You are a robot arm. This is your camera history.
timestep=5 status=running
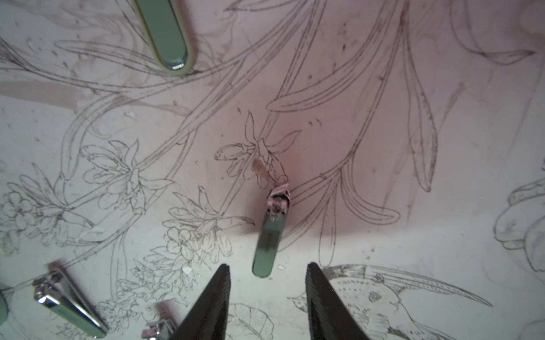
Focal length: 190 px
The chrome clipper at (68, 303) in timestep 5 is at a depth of 0.12 m.
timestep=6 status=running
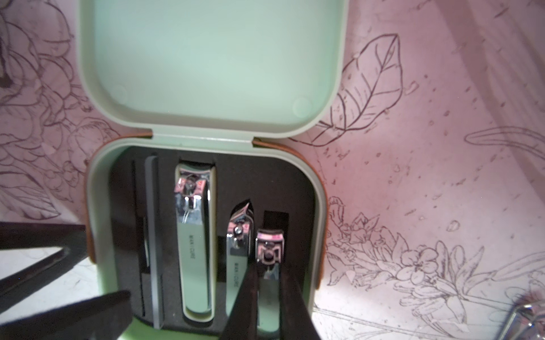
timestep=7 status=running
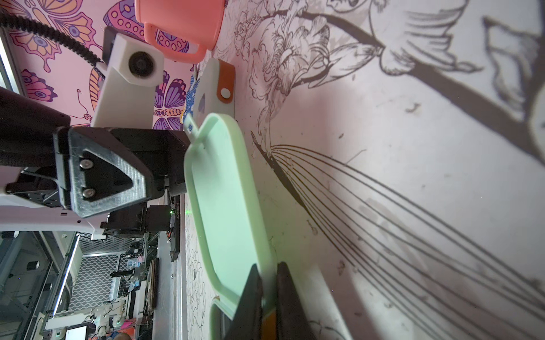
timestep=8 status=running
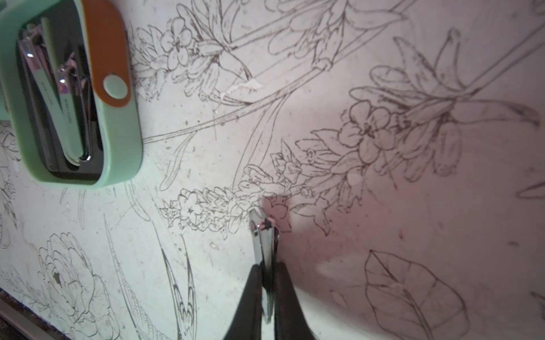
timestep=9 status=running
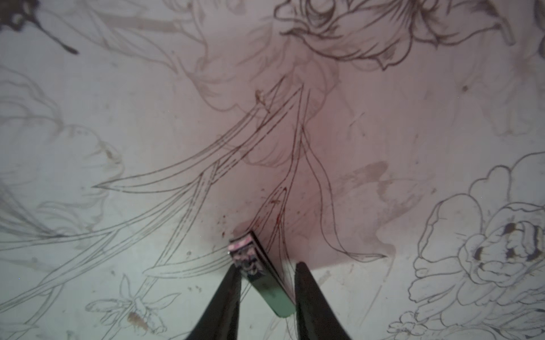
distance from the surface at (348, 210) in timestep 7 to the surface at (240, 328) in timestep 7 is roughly 0.06 m
